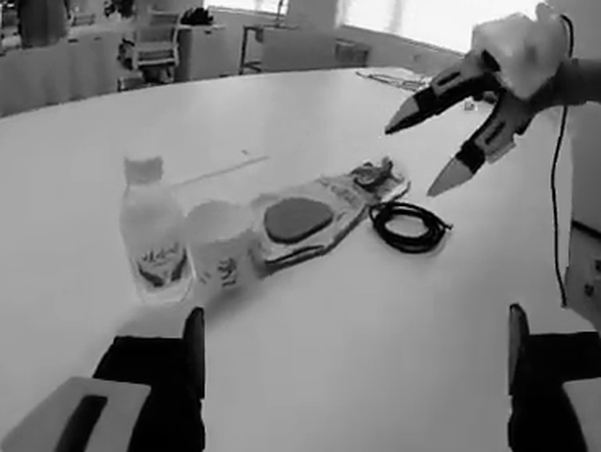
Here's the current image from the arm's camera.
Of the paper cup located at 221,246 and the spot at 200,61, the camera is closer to the paper cup located at 221,246.
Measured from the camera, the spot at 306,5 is 9.0 feet away.
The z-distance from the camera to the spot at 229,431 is 0.8 feet.
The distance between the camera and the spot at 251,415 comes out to 0.9 feet.
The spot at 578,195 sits 6.0 feet from the camera.
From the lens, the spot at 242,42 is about 9.7 feet away.
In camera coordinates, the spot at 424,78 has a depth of 5.6 feet.
